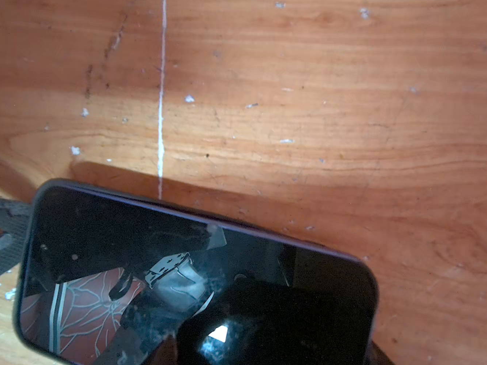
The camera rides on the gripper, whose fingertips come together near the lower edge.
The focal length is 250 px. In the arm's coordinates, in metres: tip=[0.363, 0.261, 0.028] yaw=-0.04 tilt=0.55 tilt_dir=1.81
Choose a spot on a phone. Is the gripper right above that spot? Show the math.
Phone: pixel (136, 269)
Going straight down, the gripper lands at: (264, 351)
Error right in the image: about -0.050 m
Error up in the image: about 0.029 m
Image right, in the arm's axes = (cos(yaw), sin(yaw)) = (cos(-0.04), sin(-0.04)) = (0.999, -0.040)
Image up, in the arm's axes = (-sin(yaw), cos(yaw)) = (0.040, 0.999)
Move = error right * image right + error up * image up = -0.050 * (0.999, -0.040) + 0.029 * (0.040, 0.999) = (-0.049, 0.031) m
New position = tip + move = (0.363, 0.261) + (-0.049, 0.031) = (0.314, 0.292) m
Length of the move = sqrt((-0.049)^2 + 0.031^2) = 0.058 m
Lined up (within 0.02 m)? 0.058 >= 0.02, so no
